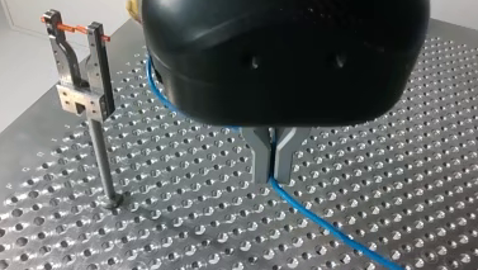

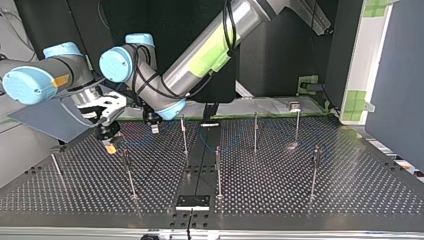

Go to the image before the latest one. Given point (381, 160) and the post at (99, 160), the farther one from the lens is point (381, 160).
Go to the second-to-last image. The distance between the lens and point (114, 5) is 139.9 centimeters.
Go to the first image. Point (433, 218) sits 35.4 centimeters from the camera.
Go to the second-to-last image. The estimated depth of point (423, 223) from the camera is 34.9 centimeters.
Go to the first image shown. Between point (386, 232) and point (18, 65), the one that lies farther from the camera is point (18, 65).
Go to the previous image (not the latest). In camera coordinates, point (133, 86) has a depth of 44.1 centimeters.
